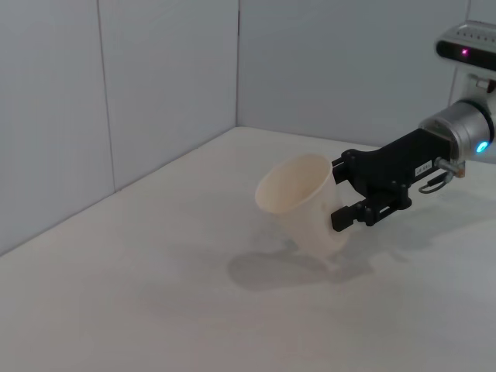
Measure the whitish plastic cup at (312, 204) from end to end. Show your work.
Physical size ≈ 9.8 cm
Edges: (276, 166), (346, 238)
Size in the image = √((346 - 276)² + (238 - 166)²) = 100 px
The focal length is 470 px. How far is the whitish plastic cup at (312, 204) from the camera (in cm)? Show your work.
Distance from the camera = focal length · physical size / size in the image = 470 · 9.8 / 100 = 46.1 cm
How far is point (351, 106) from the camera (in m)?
0.84
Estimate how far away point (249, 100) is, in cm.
90.8
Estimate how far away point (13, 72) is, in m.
0.45
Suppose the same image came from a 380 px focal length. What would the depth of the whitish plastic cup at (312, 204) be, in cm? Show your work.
Distance from the camera = focal length · physical size / size in the image = 380 · 9.8 / 100 = 37.2 cm
